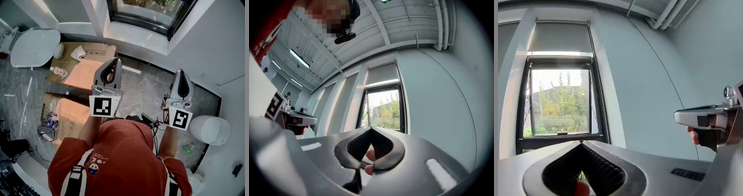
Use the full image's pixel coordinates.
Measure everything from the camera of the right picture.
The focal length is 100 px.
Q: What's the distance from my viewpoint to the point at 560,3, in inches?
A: That's 33.5 inches.
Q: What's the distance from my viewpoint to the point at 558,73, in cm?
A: Approximately 92.1 centimetres.
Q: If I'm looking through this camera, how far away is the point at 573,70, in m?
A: Estimated at 1.010 metres.
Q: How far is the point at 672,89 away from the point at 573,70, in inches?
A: Best guess: 42.2 inches.
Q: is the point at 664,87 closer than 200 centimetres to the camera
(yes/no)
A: Yes
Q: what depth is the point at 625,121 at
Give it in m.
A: It's roughly 0.684 metres from the lens.
